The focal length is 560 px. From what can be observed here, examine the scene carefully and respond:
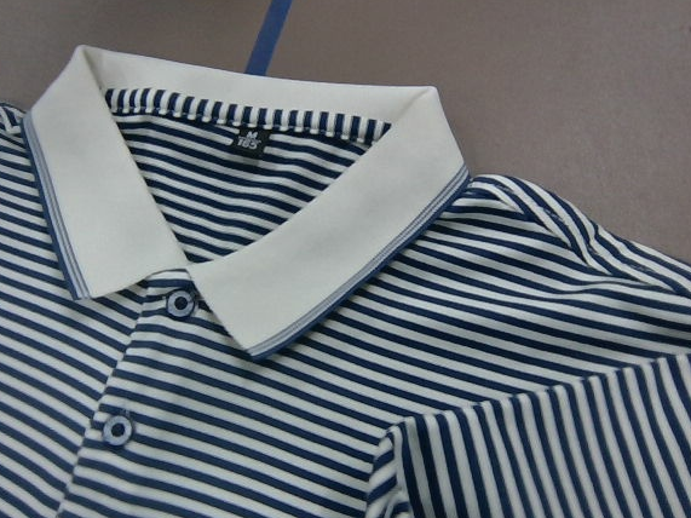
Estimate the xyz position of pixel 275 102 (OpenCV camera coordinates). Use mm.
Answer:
(-31, -69, 246)

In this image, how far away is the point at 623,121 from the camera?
0.23 metres

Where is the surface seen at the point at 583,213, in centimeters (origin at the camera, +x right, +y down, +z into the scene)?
(9.4, -1.8, 22.3)

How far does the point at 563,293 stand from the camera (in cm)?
20.8

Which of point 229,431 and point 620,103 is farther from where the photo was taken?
point 620,103

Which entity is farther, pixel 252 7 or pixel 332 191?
pixel 252 7

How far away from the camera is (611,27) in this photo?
0.823 feet

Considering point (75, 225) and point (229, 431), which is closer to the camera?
point (229, 431)

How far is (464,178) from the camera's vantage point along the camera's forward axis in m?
0.22

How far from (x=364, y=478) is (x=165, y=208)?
13.4cm

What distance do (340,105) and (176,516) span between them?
0.17 m

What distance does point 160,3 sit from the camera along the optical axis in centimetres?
26.9

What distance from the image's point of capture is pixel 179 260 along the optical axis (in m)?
0.22

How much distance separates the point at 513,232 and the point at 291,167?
0.309 ft

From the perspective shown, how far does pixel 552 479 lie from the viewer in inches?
7.13

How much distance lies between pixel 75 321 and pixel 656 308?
0.22m

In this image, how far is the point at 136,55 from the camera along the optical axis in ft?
0.84

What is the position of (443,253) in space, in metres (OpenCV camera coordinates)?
(0.038, -0.002, 0.218)

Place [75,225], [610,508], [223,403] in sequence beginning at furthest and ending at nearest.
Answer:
[75,225] > [223,403] > [610,508]

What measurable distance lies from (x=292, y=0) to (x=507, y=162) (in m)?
0.13

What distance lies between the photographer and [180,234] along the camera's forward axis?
0.23 metres

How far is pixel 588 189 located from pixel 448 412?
0.11 m

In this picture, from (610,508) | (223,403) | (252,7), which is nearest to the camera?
(610,508)
